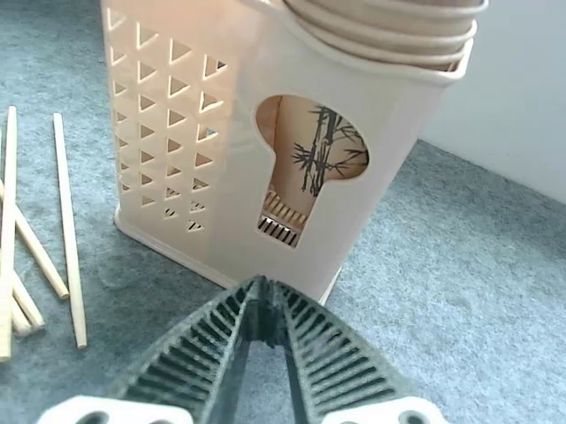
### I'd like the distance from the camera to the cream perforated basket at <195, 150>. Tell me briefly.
The z-distance from the camera to the cream perforated basket at <195, 150> is 184mm.

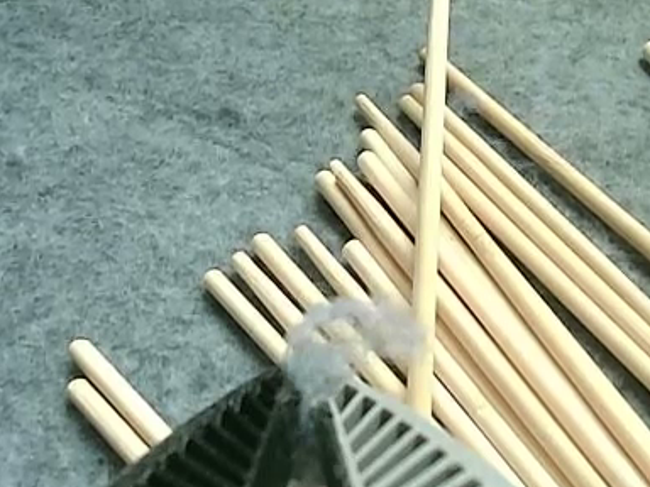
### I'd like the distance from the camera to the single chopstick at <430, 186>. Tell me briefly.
The z-distance from the camera to the single chopstick at <430, 186> is 187mm.

